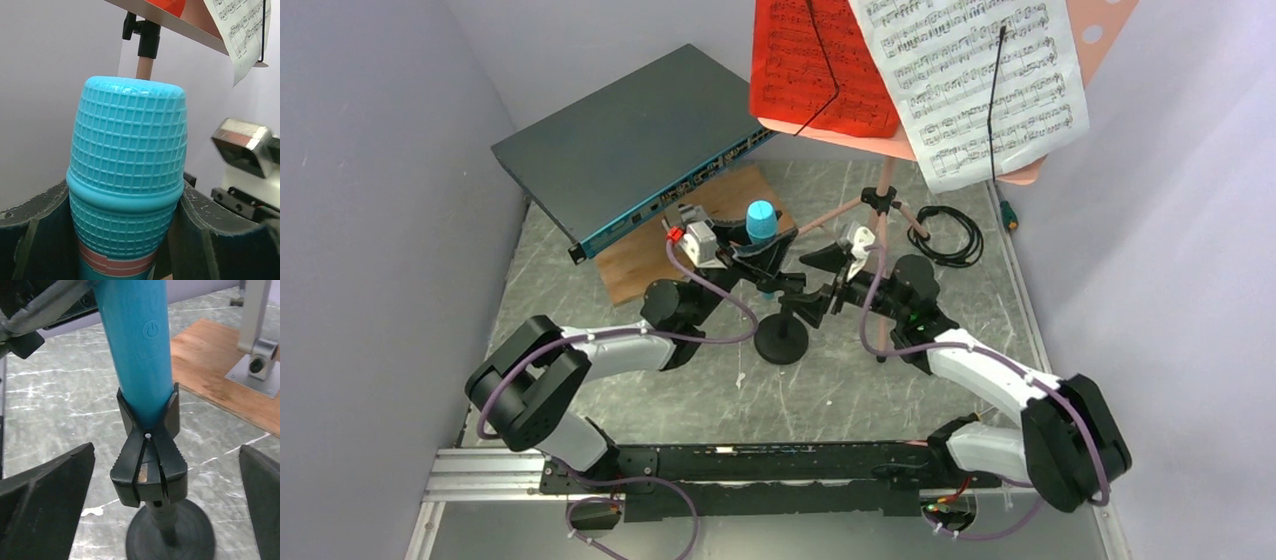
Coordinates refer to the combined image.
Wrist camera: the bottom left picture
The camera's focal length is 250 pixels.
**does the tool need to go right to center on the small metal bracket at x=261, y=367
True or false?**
true

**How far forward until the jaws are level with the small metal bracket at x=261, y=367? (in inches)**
about 11in

